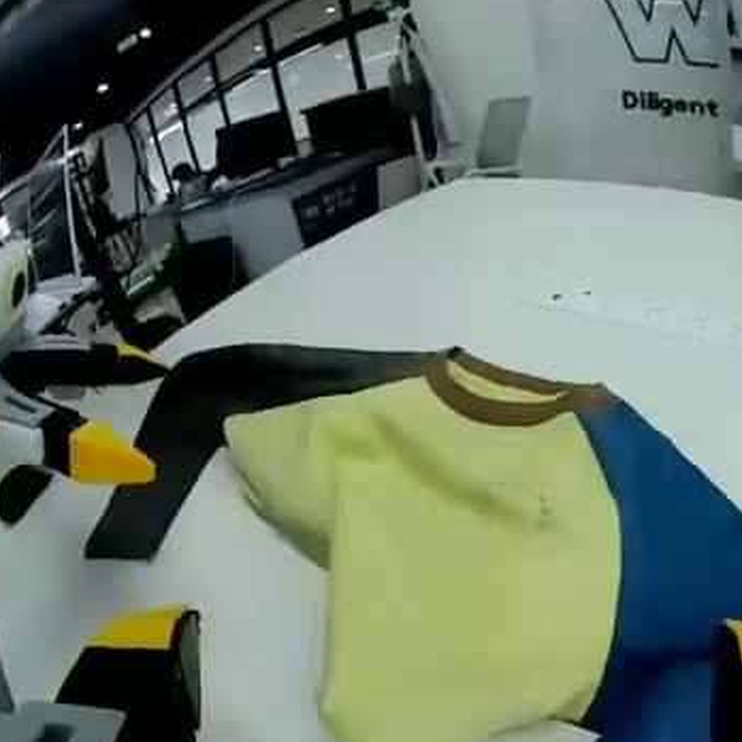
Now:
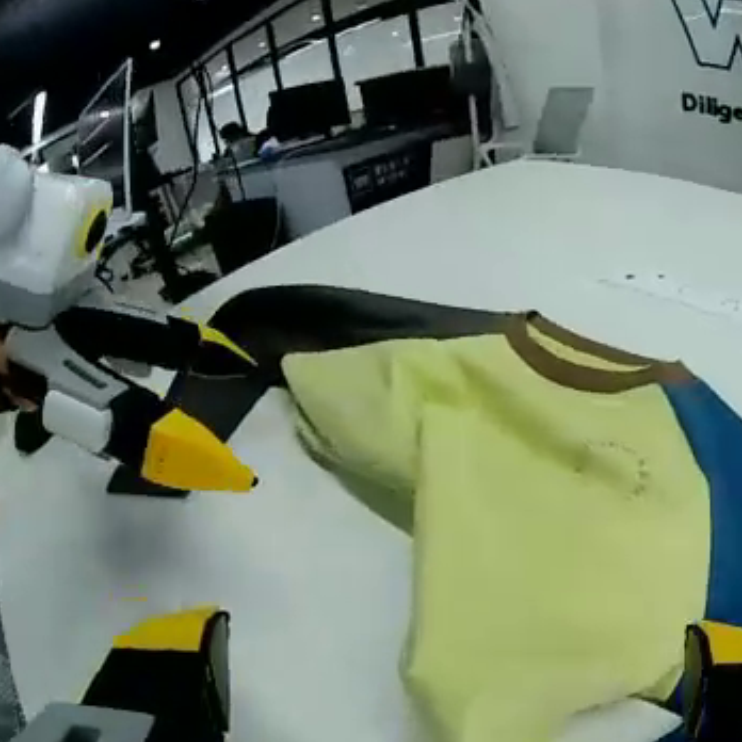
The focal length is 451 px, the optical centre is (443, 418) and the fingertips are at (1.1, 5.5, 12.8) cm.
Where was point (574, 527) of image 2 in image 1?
[473, 569]
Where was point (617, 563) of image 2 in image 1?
[515, 600]
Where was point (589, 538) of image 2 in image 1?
[487, 578]
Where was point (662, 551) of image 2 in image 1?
[563, 583]
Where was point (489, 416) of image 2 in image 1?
[402, 465]
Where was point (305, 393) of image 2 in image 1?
[242, 454]
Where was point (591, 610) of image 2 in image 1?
[490, 645]
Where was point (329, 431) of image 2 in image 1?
[263, 489]
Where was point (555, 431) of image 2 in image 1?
[458, 476]
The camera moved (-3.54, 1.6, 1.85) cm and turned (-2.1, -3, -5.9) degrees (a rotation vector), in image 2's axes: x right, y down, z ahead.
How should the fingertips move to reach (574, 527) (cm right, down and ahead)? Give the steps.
Same point in image 1: (473, 569)
Lens distortion: too large to triangulate
Estimated depth ≈ 17.2 cm
Right of the camera ≈ 5.3 cm
Down from the camera ≈ 4.4 cm
From the fingertips = (right, down, depth) - fingertips = (5.3, 4.4, 17.2) - (1.1, 5.5, 12.8) = (4.2, -1.1, 4.4) cm
Would the fingertips close on that exact spot? no
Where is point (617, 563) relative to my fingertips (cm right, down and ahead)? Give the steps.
Same point in image 1: (515, 600)
Lens distortion: too large to triangulate
Estimated depth ≈ 16.2 cm
Right of the camera ≈ 6.8 cm
Down from the camera ≈ 5.8 cm
From the fingertips = (right, down, depth) - fingertips = (6.8, 5.8, 16.2) - (1.1, 5.5, 12.8) = (5.7, 0.3, 3.4) cm
Would the fingertips close on that exact spot? no
